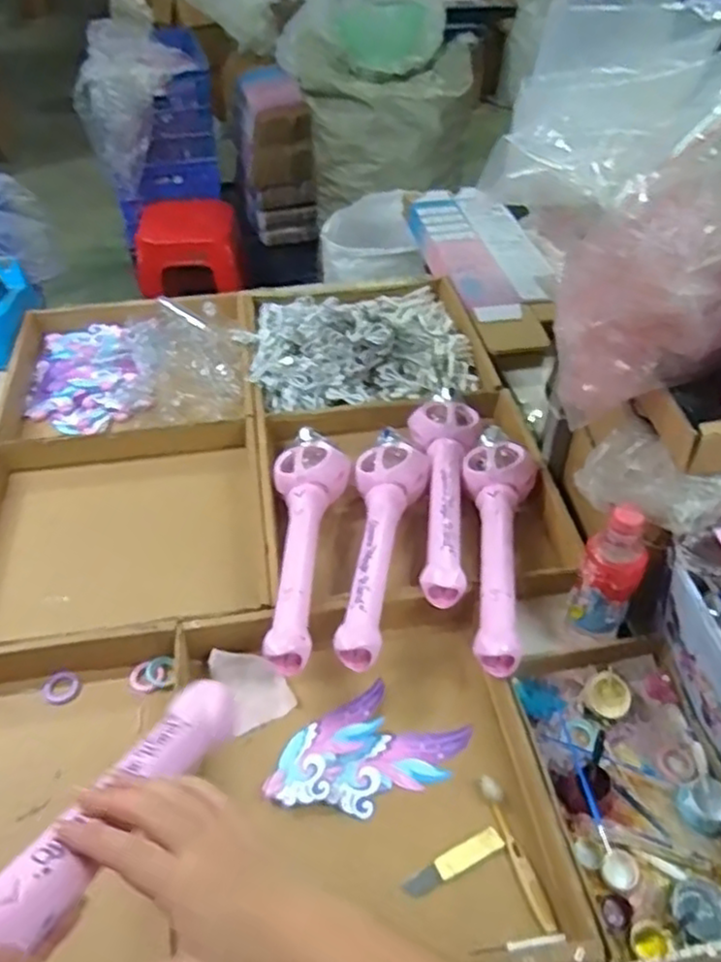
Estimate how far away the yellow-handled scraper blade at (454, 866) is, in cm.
65.5
